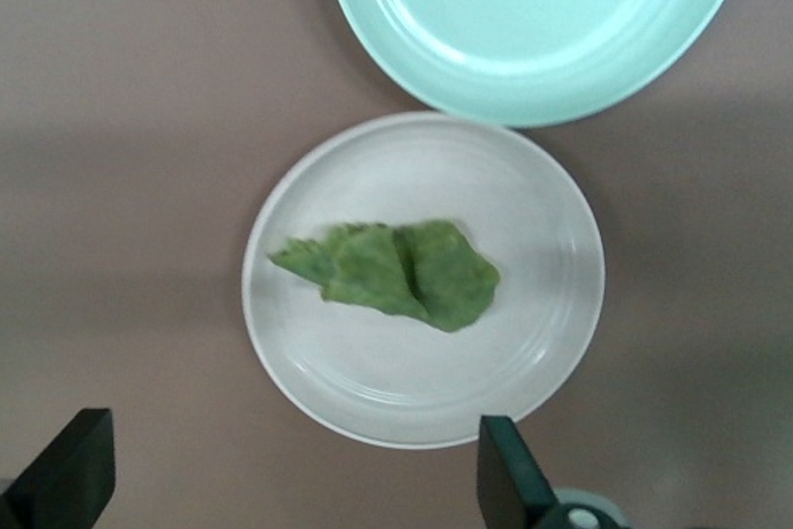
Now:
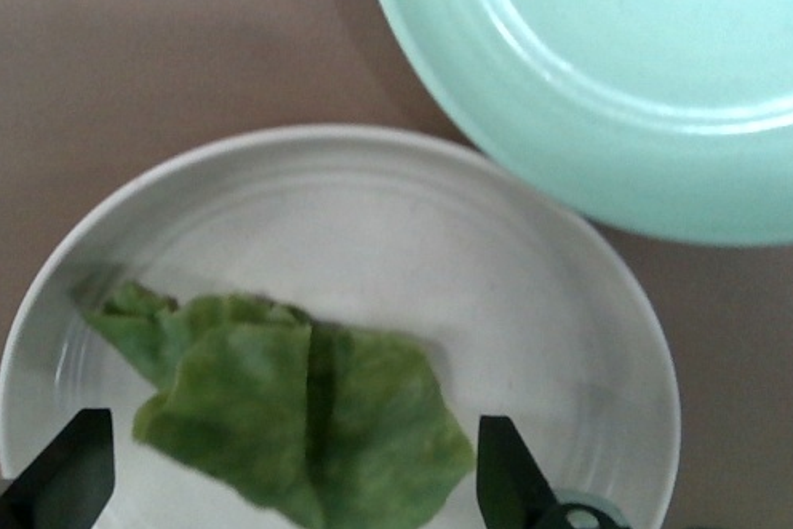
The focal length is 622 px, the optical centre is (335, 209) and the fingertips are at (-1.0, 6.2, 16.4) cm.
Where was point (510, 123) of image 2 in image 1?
[454, 94]
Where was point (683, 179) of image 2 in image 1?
[550, 93]
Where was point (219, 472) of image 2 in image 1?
[369, 306]
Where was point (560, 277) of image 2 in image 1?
[510, 163]
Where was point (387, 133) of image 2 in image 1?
[397, 117]
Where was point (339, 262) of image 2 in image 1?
[394, 192]
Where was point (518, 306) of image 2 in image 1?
[494, 185]
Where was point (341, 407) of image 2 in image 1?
[418, 263]
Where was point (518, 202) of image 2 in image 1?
[474, 130]
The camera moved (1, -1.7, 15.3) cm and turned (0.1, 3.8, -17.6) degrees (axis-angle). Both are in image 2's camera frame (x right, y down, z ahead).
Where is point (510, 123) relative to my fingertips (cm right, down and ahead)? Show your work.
Same point in image 1: (454, 94)
Lens distortion: small
With the camera's turn undone = (454, 94) rotated by (-0.1, -3.8, 17.6) degrees = (441, 131)
Shift in x = 441 - 510 = -69 px
Pixels from centre = 441 - 335 = 106 px
Depth = (focal length * move right - pixels from centre * move ahead) / shift = (622 * 1 - 106 * 15.3) / (-69) = (622 - 1621.8) / (-69) = -999.8 / (-69) = 14.5 cm
Right of the camera = (x - centre x) * depth / focal length = (510 - 335) * 14.5 / 622 = 4.1 cm
Down from the camera = (y - centre y) * depth / focal length = (123 - 209) * 14.5 / 622 = -2.0 cm
From the fingertips = (right, down, depth) - fingertips = (4.1, -2.0, 14.5) - (-1.0, 6.2, 16.4) = (5.1, -8.2, -1.9) cm
If I closed now, would that point be between the fingertips? no
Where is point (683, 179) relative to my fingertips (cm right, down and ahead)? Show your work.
Same point in image 1: (550, 93)
Lens distortion: small
With the camera's turn undone = (550, 93) rotated by (-0.1, -3.8, 17.6) degrees = (529, 159)
Shift in x = 529 - 683 = -154 px
Pixels from centre = 529 - 335 = 194 px
Depth = (focal length * move right - pixels from centre * move ahead) / shift = (622 * 1 - 194 * 15.3) / (-154) = (622 - 2968.2) / (-154) = -2346.2 / (-154) = 15.2 cm
Right of the camera = (x - centre x) * depth / focal length = (683 - 335) * 15.2 / 622 = 8.5 cm
Down from the camera = (y - centre y) * depth / focal length = (179 - 209) * 15.2 / 622 = -0.7 cm
From the fingertips = (right, down, depth) - fingertips = (8.5, -0.7, 15.2) - (-1.0, 6.2, 16.4) = (9.5, -6.9, -1.2) cm
If I closed now, would that point be between the fingertips? no
